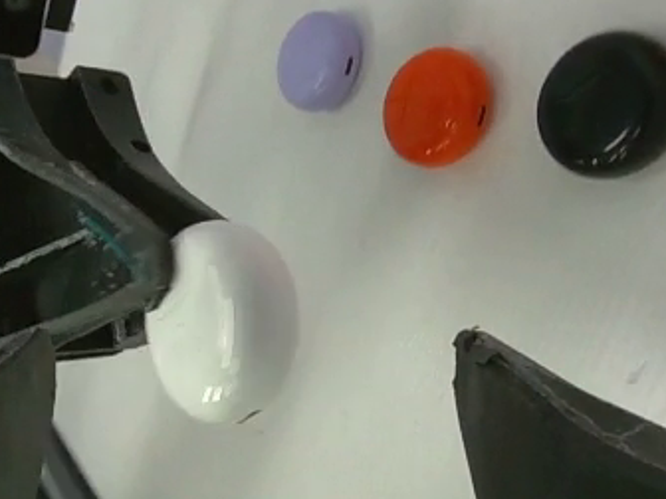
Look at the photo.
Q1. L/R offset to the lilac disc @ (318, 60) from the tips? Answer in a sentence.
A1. Measured left/right from the fingertips, the lilac disc @ (318, 60) sits 2.9cm to the right.

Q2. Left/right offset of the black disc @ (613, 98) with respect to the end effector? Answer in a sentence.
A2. The side-to-side move that centers the gripper on the black disc @ (613, 98) is 11.3cm to the right.

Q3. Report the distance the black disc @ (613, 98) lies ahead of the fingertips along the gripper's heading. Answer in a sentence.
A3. In the gripper's forward direction, the gap from the tips to the black disc @ (613, 98) measures 11.2cm.

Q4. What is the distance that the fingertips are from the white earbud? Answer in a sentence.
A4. The gap between the jaw tips and the white earbud is about 2.3cm.

